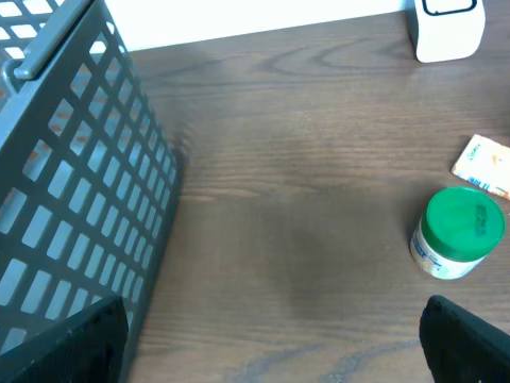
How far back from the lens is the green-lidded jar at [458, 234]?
I'd say 30.3 centimetres.
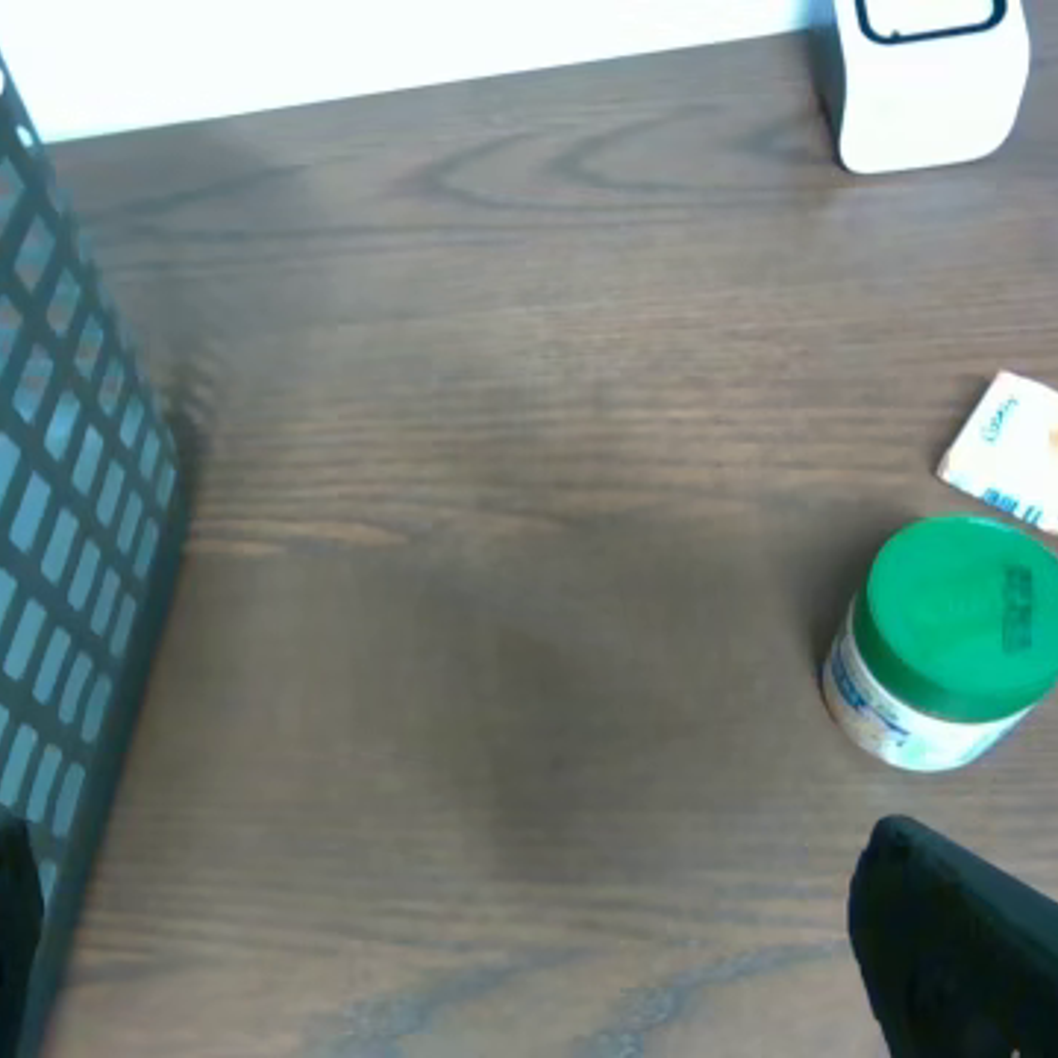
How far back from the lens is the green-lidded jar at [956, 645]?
I'd say 30.3 centimetres.
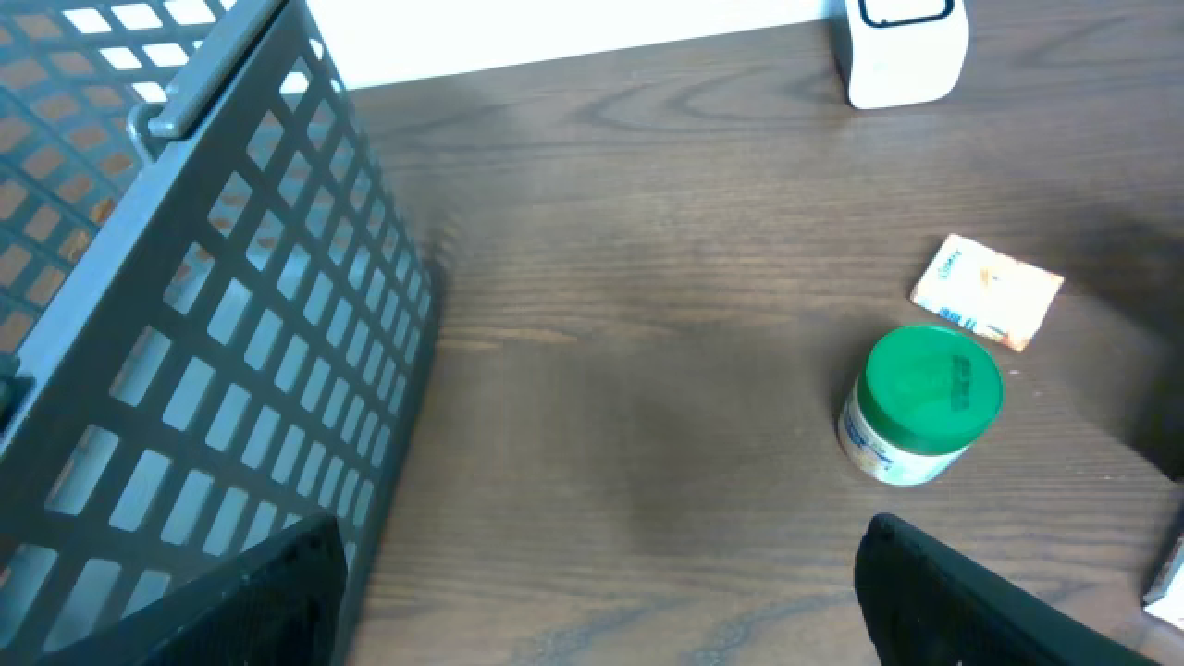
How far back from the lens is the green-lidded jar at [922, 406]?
I'd say 30.3 centimetres.
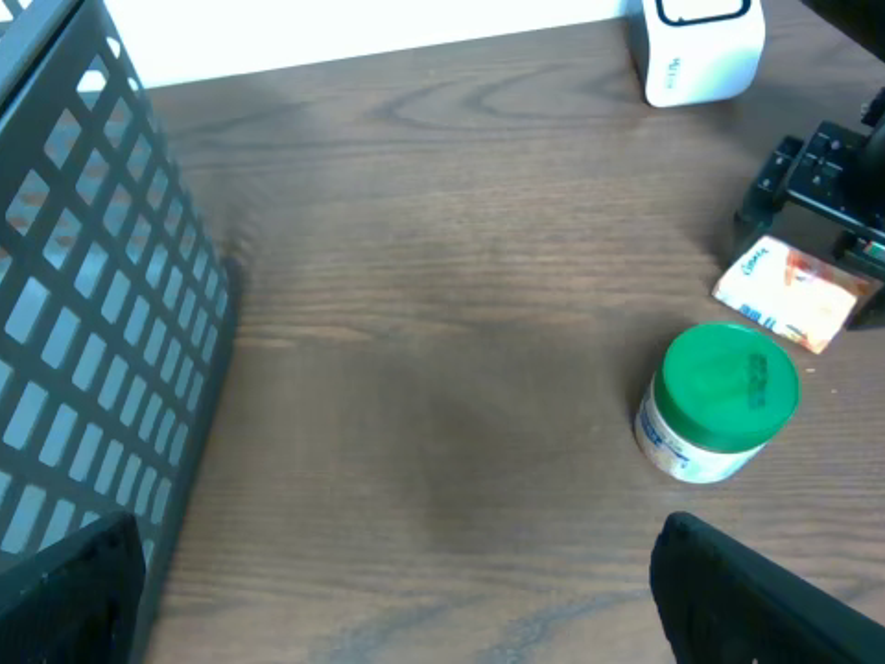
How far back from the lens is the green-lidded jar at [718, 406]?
I'd say 29.6 centimetres.
